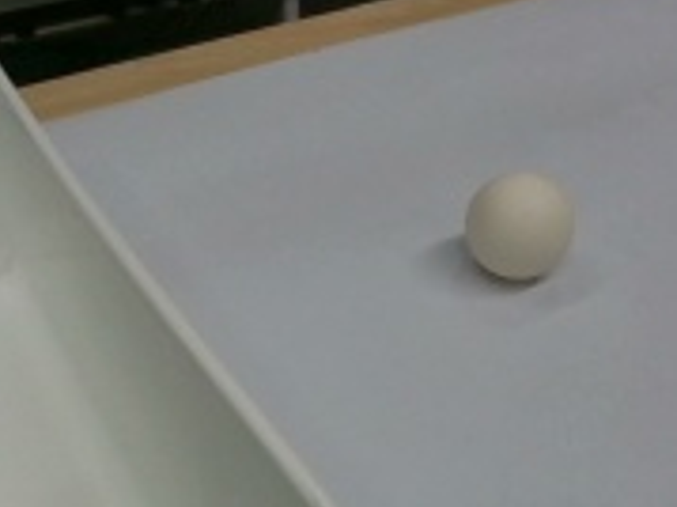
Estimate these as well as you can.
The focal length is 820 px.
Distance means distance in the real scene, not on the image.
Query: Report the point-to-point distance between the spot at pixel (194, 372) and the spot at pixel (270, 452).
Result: approx. 1.1 inches
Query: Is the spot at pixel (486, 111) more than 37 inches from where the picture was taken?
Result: no
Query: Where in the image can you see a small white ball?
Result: (520, 225)
